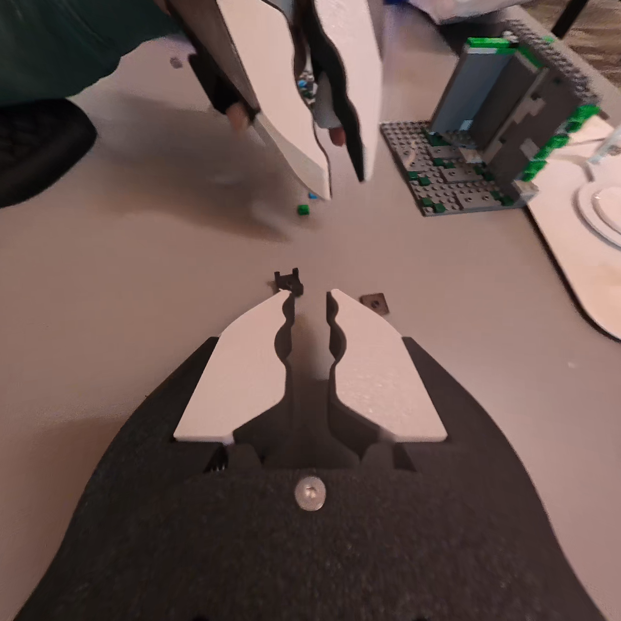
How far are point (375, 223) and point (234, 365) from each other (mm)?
about 173 mm
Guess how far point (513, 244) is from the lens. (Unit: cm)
about 21.2 cm
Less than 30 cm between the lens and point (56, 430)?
yes
